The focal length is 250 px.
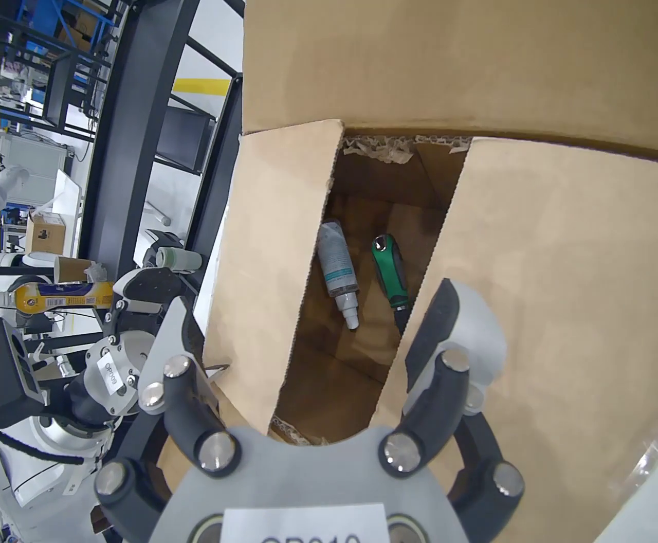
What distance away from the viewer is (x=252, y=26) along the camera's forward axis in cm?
18.1

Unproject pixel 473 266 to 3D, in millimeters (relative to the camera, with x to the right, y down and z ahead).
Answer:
(77, -4, 125)

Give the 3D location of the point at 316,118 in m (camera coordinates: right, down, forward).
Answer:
(-0.004, -0.109, 0.171)

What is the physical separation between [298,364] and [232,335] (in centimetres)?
10.3

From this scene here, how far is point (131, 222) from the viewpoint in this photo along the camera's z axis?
20.09 inches

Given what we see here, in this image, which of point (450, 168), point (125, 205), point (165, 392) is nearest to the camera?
point (165, 392)

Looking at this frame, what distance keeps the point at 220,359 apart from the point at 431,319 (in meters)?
0.213

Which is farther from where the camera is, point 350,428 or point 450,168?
point 350,428

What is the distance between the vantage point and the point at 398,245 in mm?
297

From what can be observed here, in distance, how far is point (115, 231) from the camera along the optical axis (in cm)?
53.8

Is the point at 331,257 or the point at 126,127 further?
the point at 126,127

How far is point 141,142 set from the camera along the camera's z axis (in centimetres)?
47.5

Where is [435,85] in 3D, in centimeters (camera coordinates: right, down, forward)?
(6.0, -9.9, 12.3)

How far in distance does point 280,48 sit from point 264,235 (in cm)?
14.1

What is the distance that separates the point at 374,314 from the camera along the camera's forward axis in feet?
1.029

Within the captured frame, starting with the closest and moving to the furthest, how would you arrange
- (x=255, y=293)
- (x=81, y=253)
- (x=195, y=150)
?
(x=255, y=293) < (x=81, y=253) < (x=195, y=150)

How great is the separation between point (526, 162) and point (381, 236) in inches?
7.08

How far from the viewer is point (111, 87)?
60.9 centimetres

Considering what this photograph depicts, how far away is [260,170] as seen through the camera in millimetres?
207

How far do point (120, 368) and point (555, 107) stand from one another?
34.4 cm

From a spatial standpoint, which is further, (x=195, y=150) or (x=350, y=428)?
(x=195, y=150)

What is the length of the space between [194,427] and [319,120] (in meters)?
0.184

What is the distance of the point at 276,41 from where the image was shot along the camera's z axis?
0.172m
